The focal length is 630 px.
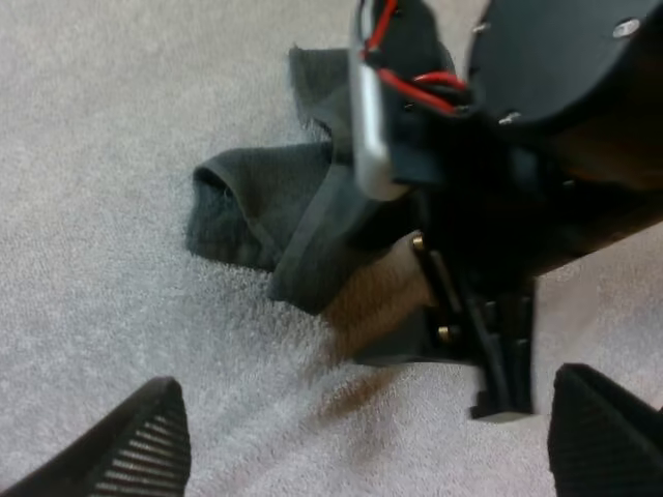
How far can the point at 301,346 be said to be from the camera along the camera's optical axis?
0.393 m

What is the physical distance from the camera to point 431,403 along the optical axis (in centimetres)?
39.4

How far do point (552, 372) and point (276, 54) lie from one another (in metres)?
0.321

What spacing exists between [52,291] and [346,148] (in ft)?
0.730

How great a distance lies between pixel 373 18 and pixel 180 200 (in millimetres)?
245

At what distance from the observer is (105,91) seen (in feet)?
1.485

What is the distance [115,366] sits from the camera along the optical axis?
1.184ft

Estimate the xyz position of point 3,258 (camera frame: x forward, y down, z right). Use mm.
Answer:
(376, -1, -202)

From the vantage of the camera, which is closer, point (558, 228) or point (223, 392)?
point (558, 228)

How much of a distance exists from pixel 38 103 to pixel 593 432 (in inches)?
17.37

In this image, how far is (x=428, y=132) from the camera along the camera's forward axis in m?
0.206

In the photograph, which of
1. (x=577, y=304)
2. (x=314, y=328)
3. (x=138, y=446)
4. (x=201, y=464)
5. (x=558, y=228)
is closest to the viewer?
(x=138, y=446)

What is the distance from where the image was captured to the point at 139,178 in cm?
42.5

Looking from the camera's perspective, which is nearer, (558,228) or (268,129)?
(558,228)

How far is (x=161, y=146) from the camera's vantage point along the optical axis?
1.448ft

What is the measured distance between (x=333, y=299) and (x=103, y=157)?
18.1cm

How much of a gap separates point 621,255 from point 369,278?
0.677 feet

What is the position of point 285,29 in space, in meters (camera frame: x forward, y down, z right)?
(0.527, -0.192, -0.050)

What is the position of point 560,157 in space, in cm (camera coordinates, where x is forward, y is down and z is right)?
(17.7, -2.9, 6.0)

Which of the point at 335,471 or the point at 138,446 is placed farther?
the point at 335,471

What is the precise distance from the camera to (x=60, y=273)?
0.379 metres

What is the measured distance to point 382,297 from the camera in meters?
0.423

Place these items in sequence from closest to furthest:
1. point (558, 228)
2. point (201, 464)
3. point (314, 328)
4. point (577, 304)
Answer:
point (558, 228) → point (201, 464) → point (314, 328) → point (577, 304)
